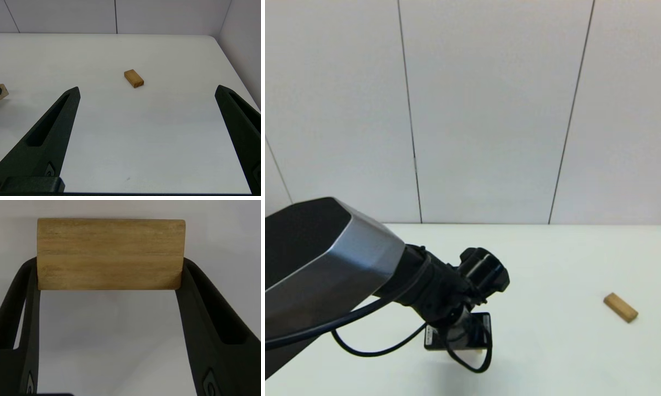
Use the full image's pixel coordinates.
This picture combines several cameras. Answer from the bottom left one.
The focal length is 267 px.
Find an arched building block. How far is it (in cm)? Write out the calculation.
Location: (110, 254)
Edge pixels: (37, 253), (183, 255)
Span in the image = sqrt((183 - 37)^2 + (255 - 253)^2) = 146 px
Physical span ≈ 6.2 cm
Distance = focal length * physical span / span in the image = 267 * 6.2 / 146 = 11.3 cm
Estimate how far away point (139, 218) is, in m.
0.14
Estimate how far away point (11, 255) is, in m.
0.14
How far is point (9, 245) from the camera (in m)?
0.14
